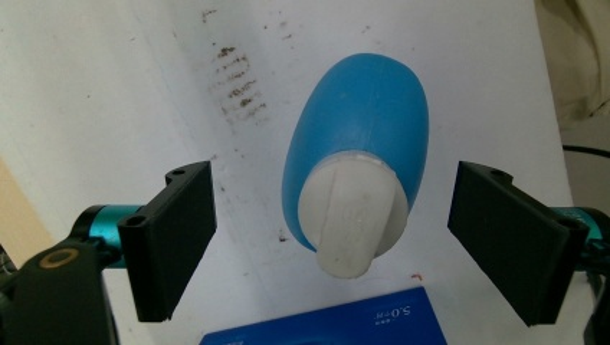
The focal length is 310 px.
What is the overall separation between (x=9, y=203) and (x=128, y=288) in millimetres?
154

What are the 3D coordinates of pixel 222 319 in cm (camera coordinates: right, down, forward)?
(-9.2, 16.3, 34.3)

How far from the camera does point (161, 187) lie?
0.309 meters

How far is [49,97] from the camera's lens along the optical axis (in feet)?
0.974

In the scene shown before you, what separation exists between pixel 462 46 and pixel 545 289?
0.769 ft

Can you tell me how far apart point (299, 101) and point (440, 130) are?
0.125 meters

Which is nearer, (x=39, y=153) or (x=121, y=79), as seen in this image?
(x=121, y=79)

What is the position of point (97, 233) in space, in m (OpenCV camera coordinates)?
(-0.051, 0.015, 0.076)

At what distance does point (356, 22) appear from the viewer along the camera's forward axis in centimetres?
25.5

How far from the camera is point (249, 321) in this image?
0.340m

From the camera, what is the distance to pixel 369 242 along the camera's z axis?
3.40 inches

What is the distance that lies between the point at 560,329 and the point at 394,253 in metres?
0.181

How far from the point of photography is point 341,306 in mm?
319

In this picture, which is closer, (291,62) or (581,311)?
(291,62)

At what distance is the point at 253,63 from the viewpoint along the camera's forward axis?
27.1 centimetres

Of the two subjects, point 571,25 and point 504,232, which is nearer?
point 504,232

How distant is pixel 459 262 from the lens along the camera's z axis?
0.981ft
